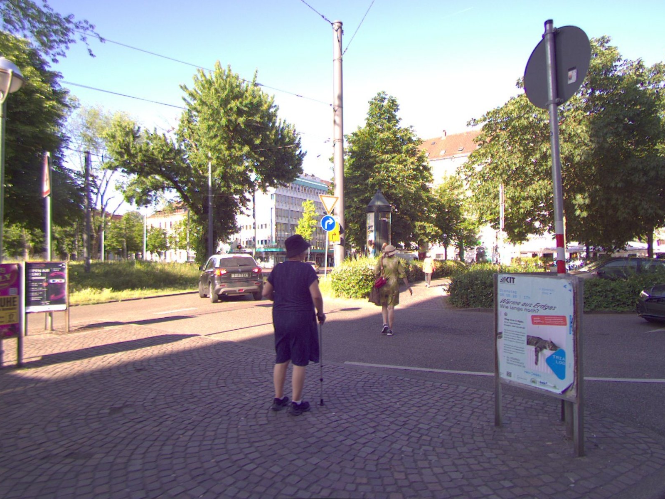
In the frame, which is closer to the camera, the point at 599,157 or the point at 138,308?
the point at 138,308

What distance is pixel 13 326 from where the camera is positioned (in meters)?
5.02

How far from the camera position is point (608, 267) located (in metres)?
12.1

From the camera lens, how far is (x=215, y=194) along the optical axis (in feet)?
128

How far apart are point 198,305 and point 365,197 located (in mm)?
19432

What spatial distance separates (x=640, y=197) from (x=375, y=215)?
12891 millimetres

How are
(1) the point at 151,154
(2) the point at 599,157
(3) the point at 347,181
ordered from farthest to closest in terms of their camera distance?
(1) the point at 151,154
(3) the point at 347,181
(2) the point at 599,157

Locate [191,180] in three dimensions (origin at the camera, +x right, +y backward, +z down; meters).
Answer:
(-13.40, -38.69, -6.27)

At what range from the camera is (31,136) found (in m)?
24.5

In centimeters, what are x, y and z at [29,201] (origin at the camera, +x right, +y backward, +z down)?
(-1761, -2359, -266)

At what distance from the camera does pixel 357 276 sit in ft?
45.2

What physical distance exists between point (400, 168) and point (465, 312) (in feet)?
58.7

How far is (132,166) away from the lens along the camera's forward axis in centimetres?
3532

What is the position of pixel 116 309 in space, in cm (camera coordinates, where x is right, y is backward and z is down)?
(-595, -1117, 159)

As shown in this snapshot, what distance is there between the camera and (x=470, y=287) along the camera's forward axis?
11844 mm

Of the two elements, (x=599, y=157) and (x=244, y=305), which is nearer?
(x=244, y=305)

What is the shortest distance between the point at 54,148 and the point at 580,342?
29.1 metres

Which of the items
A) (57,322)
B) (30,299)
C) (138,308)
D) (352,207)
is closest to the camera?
(30,299)

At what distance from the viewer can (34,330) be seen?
7.50m

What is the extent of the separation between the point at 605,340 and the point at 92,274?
2073cm

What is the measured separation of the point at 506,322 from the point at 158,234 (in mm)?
78580

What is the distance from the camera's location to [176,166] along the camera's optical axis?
3753cm

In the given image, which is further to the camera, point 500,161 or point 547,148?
point 500,161
